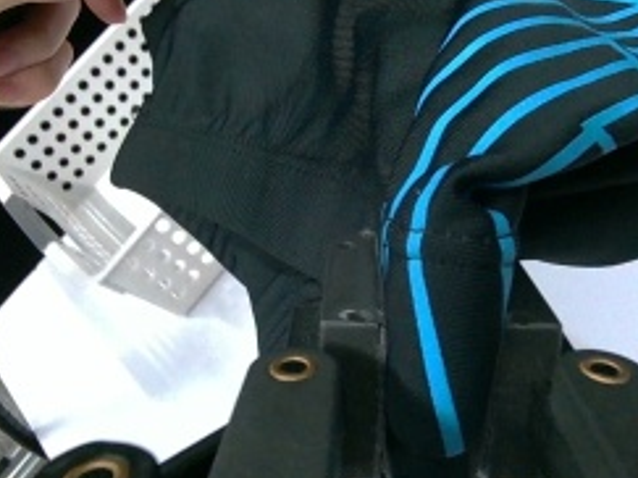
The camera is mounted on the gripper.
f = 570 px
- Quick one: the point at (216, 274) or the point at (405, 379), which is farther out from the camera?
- the point at (216, 274)
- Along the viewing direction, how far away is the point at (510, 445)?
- 7.9 centimeters
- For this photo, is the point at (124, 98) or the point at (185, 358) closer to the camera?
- the point at (185, 358)
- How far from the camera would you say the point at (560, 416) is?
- 6.5 centimeters
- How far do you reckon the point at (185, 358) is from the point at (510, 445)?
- 33.7 centimeters
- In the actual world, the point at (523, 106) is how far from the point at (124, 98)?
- 48.1 centimeters
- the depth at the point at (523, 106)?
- 8.1 centimeters
